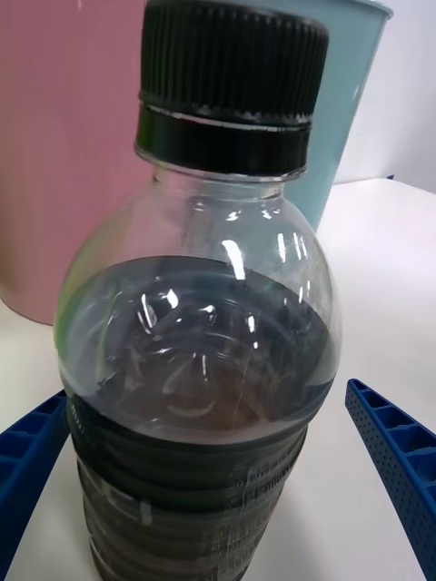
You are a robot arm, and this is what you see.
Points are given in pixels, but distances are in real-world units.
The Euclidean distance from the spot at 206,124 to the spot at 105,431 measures 6.8 centimetres.
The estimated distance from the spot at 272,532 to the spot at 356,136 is 63.7 centimetres.
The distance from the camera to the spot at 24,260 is 22.9 centimetres.
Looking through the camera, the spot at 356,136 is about 62.1 centimetres away.
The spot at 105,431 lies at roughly 7.7 centimetres from the camera.
